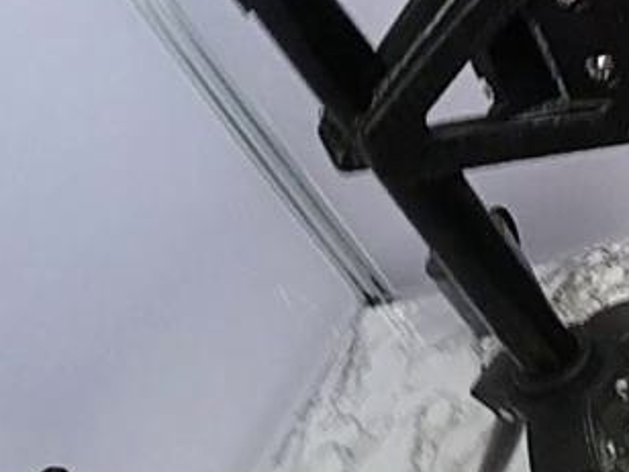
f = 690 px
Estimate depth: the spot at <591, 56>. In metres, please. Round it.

0.16 m

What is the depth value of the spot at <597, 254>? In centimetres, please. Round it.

65 cm

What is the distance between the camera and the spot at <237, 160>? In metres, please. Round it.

0.85 m

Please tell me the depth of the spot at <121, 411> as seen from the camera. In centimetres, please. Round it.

66 cm

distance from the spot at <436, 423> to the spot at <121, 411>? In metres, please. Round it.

0.30 m

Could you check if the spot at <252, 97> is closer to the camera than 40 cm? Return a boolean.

false

